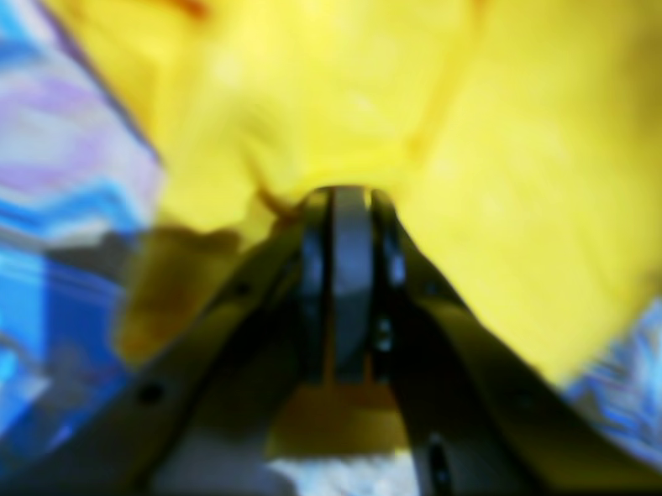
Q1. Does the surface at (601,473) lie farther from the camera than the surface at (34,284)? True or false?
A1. false

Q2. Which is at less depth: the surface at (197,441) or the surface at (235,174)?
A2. Comparing the surface at (197,441) and the surface at (235,174), the smaller distance from the camera belongs to the surface at (197,441).

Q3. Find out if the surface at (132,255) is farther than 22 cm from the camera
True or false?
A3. false

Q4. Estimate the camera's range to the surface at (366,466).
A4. From the lens, the surface at (366,466) is about 13.2 cm away.

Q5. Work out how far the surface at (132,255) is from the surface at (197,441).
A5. The distance of the surface at (132,255) from the surface at (197,441) is about 6.3 cm.

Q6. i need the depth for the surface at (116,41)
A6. The camera sees the surface at (116,41) at a depth of 10.8 cm.

